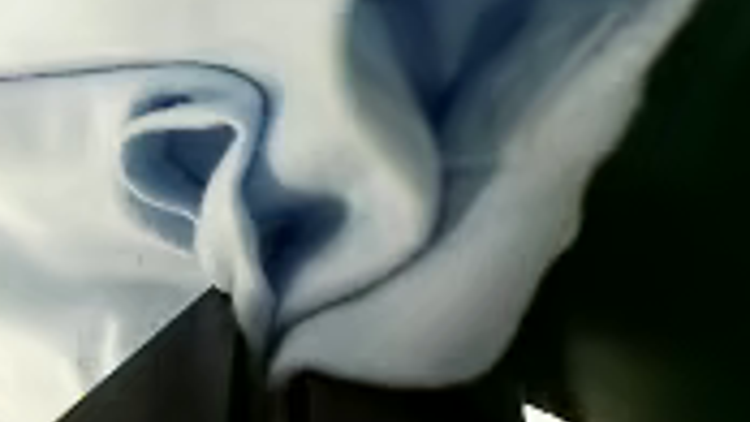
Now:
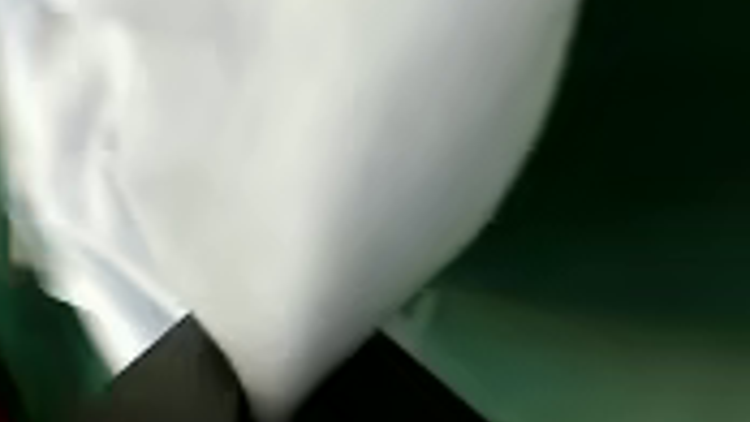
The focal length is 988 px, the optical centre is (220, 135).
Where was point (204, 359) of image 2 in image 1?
on the gripper
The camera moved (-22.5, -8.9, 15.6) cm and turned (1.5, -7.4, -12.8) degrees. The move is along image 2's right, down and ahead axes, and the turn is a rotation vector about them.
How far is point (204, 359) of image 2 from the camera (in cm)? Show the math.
Same point in image 1: it moves with the camera, so can't triangulate
Estimated depth ≈ 16.0 cm
